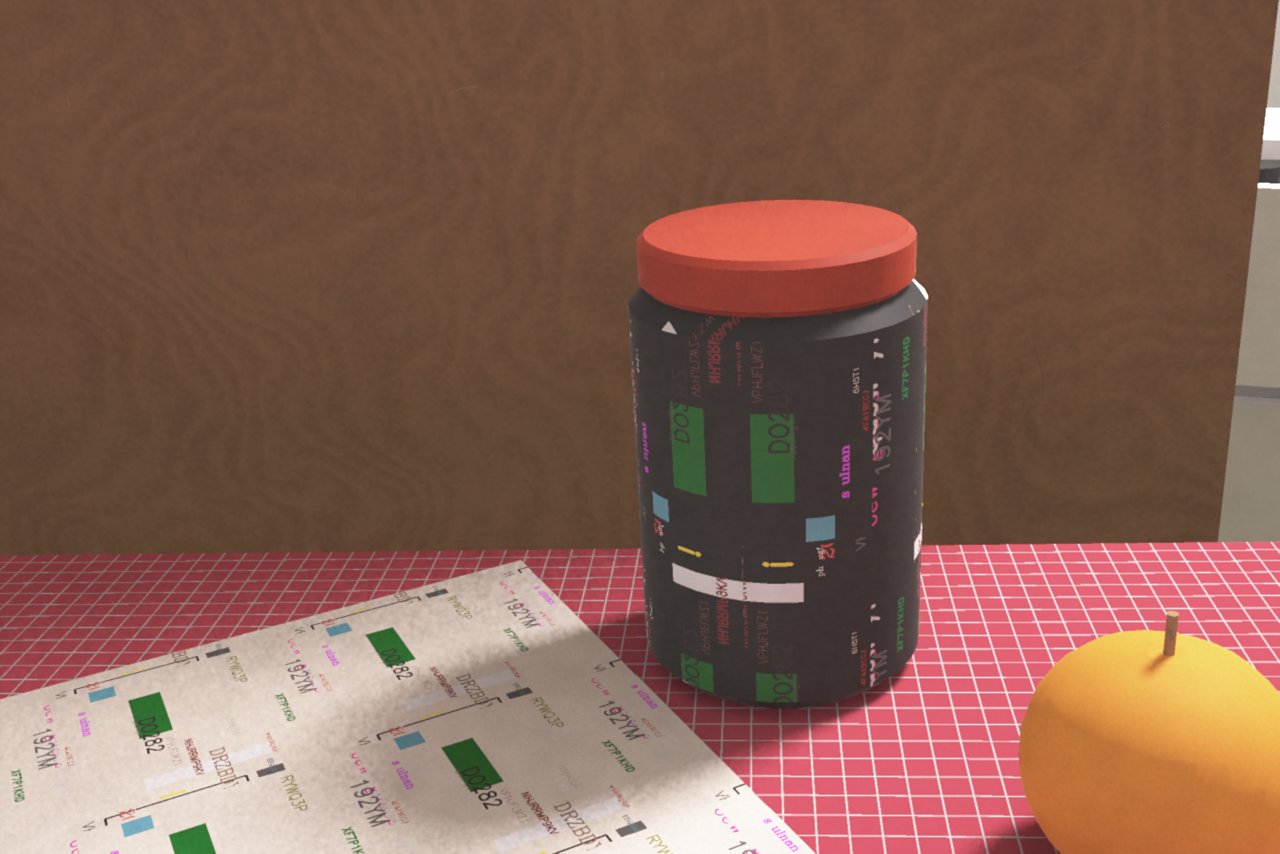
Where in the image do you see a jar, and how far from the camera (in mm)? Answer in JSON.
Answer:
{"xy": [780, 447], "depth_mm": 358}

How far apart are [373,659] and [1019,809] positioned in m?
0.201

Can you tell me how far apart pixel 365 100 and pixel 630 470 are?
0.641 ft

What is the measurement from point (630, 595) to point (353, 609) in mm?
94

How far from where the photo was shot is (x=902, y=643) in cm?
39.7

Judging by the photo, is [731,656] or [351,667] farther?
[351,667]

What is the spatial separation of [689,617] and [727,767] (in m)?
0.044

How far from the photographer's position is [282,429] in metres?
0.619

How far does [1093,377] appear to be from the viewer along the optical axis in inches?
22.84

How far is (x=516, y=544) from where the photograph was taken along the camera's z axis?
2.070 ft

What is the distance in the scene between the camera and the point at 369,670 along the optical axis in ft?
1.396

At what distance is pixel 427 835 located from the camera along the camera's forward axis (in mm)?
348

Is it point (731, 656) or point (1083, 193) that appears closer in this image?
point (731, 656)

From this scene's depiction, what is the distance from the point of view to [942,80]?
0.541m

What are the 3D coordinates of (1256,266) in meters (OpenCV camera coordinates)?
(0.449, -0.117, 0.994)

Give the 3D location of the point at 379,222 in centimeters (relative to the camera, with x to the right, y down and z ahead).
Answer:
(-11.1, -8.7, 58.0)

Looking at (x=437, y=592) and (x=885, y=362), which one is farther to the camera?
(x=437, y=592)

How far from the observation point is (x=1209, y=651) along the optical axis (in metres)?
0.307
